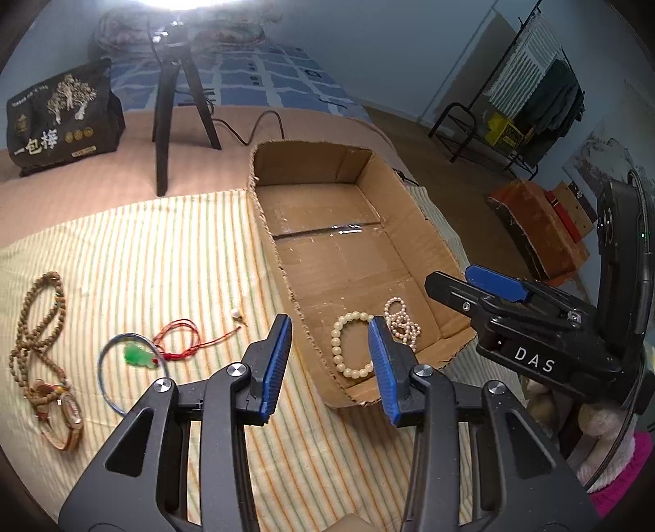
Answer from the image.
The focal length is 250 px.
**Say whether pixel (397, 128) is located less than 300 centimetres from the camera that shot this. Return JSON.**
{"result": true}

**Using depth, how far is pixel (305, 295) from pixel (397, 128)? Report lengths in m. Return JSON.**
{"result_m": 1.686}

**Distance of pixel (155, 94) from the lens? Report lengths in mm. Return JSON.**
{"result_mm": 381}

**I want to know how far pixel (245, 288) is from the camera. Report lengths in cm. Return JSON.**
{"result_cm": 22.0}

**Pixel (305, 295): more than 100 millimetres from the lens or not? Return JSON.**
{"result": true}

